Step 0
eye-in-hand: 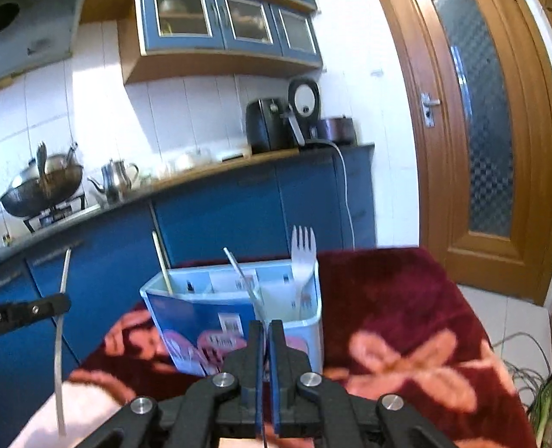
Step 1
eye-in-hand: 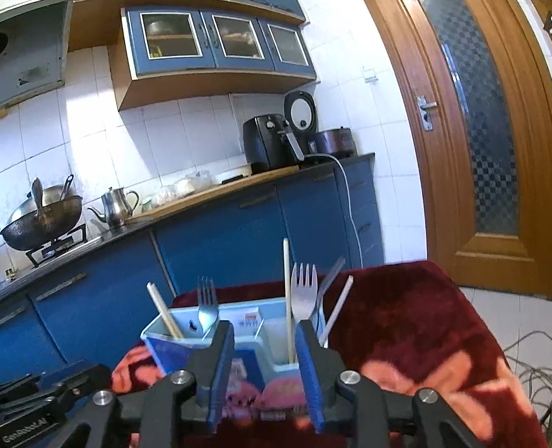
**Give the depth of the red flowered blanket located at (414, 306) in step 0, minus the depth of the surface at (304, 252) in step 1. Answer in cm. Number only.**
-73.0

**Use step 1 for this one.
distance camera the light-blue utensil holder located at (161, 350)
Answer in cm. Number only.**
22.2

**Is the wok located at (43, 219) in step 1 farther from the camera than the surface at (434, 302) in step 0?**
yes

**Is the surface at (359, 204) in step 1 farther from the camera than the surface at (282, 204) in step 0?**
yes

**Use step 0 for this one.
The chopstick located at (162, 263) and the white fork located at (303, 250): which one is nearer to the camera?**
white fork

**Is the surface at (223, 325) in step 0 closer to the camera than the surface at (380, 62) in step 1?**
yes

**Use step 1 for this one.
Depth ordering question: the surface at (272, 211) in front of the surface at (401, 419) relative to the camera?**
no

